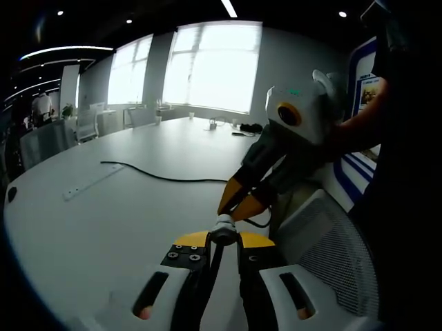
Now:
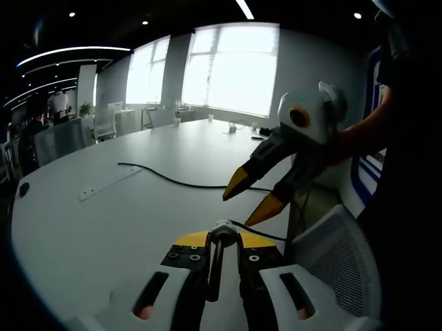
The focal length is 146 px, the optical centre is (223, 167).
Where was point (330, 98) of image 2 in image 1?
moved
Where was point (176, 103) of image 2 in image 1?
[157, 102]
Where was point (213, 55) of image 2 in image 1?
[194, 53]
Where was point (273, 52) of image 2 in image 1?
[254, 50]
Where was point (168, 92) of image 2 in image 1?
[150, 91]
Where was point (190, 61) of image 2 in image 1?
[171, 60]
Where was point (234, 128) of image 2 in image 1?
[214, 125]
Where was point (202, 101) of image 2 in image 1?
[182, 99]
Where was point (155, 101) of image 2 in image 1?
[136, 100]
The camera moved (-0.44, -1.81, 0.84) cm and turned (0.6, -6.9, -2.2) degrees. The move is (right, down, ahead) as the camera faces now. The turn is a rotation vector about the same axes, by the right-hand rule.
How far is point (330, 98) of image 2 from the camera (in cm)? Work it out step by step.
Same point in image 1: it moved, so can't triangulate
Depth ≈ 12.0 cm
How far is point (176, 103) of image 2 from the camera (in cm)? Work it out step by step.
Same point in image 1: (157, 102)
Lens distortion: too large to triangulate
Depth ≈ 284.8 cm
